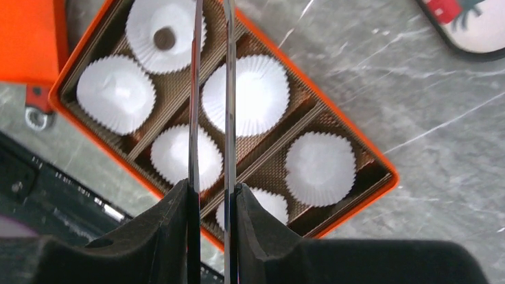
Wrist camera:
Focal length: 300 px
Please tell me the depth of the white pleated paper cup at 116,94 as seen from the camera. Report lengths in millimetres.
It's 354 millimetres away.
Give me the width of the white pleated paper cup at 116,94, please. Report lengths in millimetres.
About 82 millimetres.
